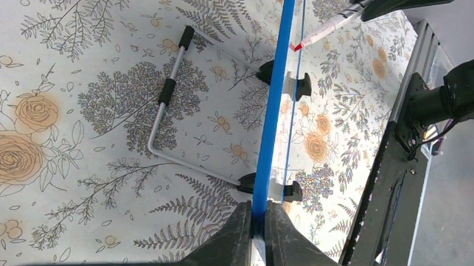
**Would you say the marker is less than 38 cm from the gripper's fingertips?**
Yes.

